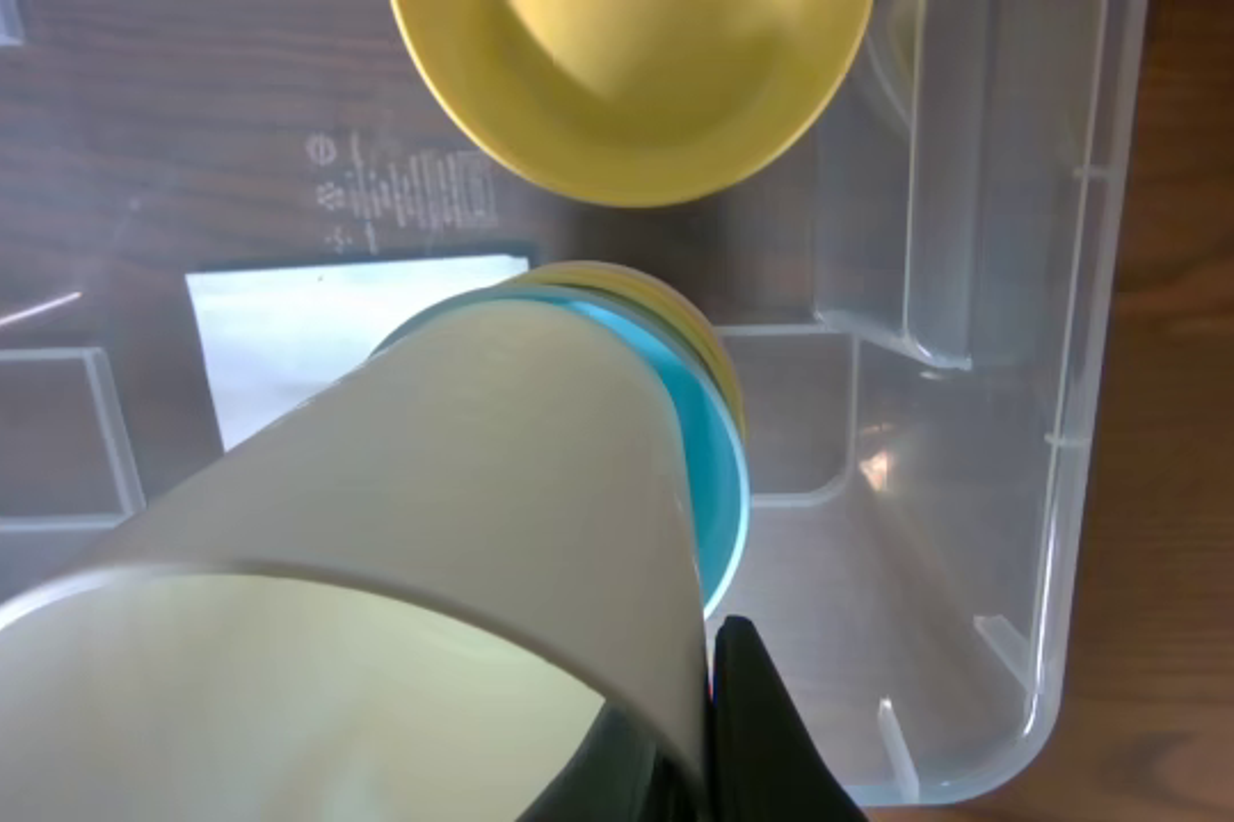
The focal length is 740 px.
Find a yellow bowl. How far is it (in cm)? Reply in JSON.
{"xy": [636, 101], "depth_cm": 22.8}
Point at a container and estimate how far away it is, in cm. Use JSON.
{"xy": [894, 270], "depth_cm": 26.6}
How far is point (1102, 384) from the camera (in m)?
0.280
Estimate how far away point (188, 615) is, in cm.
9.9
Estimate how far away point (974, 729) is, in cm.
17.1
